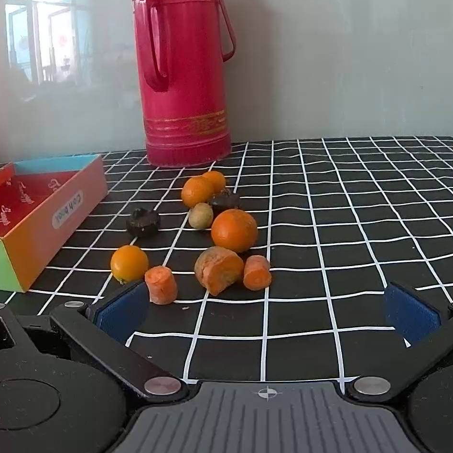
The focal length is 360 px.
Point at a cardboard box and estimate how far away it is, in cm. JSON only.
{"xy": [4, 217], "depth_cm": 39.5}
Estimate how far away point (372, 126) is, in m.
0.68
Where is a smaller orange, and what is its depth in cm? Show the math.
Location: (197, 188)
Endpoints: (181, 196), (211, 184)
Size in pixels = √((211 − 181)² + (196 − 184)²) = 32 px
Physical size ≈ 3.7 cm
Depth = focal length × physical size / size in pixels = 360 × 3.7 / 32 = 41.6 cm
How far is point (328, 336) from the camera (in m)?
0.22
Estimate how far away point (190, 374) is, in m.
0.19
